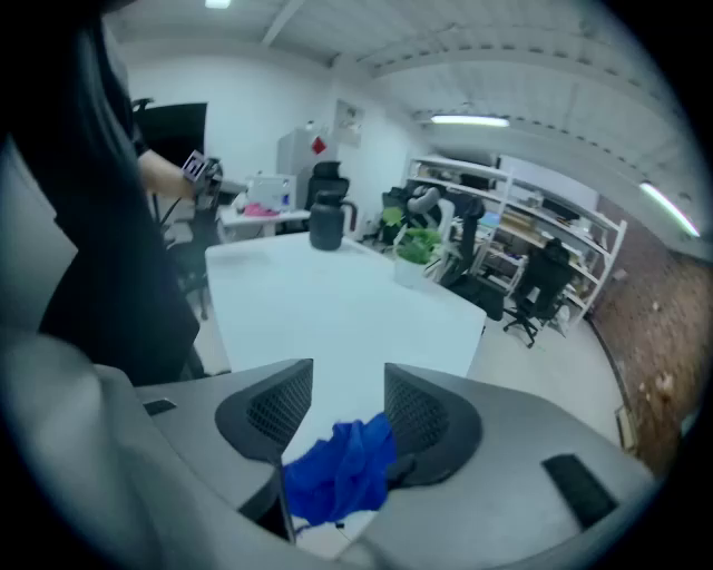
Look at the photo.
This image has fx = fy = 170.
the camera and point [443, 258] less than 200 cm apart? Yes
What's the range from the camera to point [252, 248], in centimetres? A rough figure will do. Somewhere near 56 cm.
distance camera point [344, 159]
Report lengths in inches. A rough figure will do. Close to 83 in.
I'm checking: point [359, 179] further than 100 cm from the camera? Yes
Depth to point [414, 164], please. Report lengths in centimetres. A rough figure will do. Depth: 293 cm.
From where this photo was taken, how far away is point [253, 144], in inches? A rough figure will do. About 55 in from the camera.
